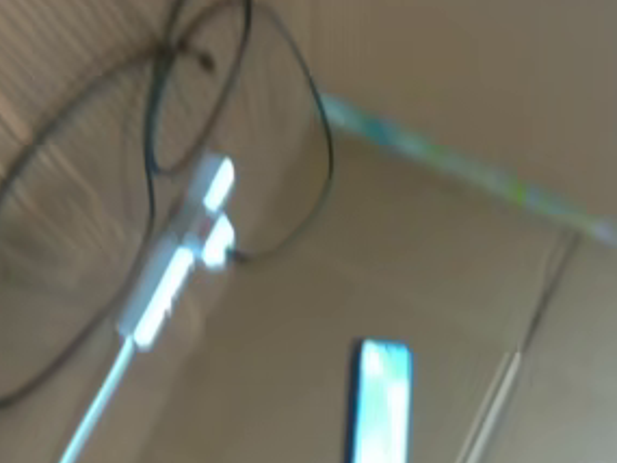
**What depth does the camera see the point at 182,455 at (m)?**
1.027

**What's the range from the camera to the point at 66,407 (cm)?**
63.7

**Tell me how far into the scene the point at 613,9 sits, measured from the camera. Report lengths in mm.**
688

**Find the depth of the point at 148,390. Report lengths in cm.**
90.4

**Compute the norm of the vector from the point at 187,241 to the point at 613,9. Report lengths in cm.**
45.5

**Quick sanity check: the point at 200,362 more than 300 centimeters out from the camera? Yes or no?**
no

